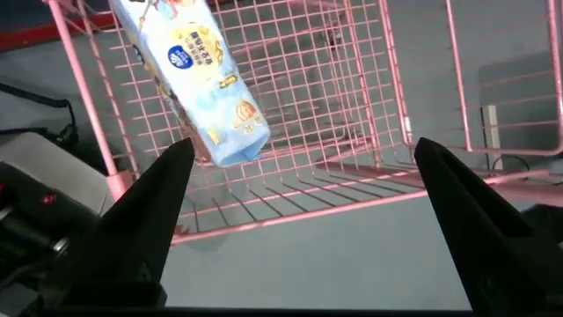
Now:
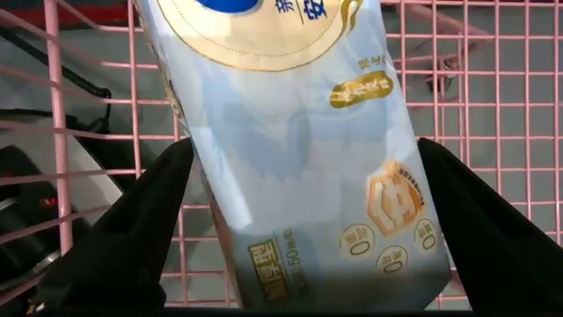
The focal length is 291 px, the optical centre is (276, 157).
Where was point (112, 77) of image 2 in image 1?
[62, 89]
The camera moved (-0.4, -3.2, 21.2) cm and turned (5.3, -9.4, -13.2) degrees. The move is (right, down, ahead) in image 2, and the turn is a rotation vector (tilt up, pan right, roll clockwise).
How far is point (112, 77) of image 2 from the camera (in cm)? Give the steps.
Match in image 1: (62, 89)
Lens distortion: small
Corrected for the turn = (62, 89) rotated by (-5.3, 9.4, 13.2) degrees = (147, 85)
Parallax in x = 147 - 112 = 35 px
Pixels from centre = 147 - 276 = -129 px
Depth = (focal length * move right - pixels from centre * move ahead) / parallax = (291 * (-0.4) - (-129) * 21.2) / 35 = (-116.4 - (-2734.8)) / 35 = 2618.4 / 35 = 74.8 cm
